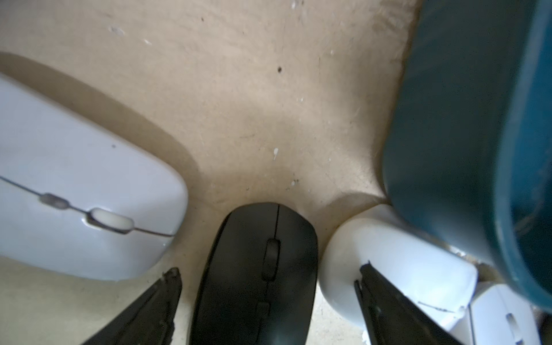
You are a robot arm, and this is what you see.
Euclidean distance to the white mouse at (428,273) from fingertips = 81 mm
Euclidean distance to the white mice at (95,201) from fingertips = 83 mm
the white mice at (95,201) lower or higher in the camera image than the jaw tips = higher
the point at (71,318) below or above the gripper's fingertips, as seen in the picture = below
